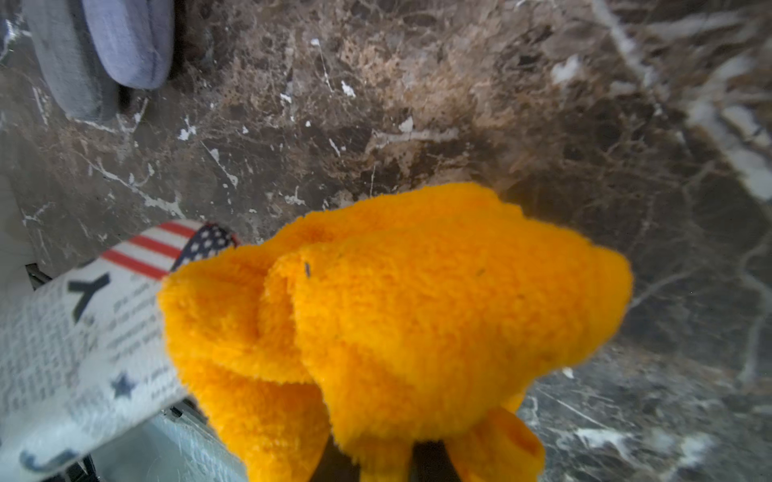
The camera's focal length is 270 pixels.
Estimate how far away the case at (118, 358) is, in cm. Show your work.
True size ≈ 5.7 cm
Opposite edges: (70, 270), (150, 417)
Size in the image = sqrt((150 - 70)^2 + (417 - 270)^2) = 167 px
Depth = focal length * true size / size in the image = 270 * 5.7 / 167 = 9.2 cm
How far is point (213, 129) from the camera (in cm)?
18.5
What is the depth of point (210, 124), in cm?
18.5
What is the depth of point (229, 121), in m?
0.176
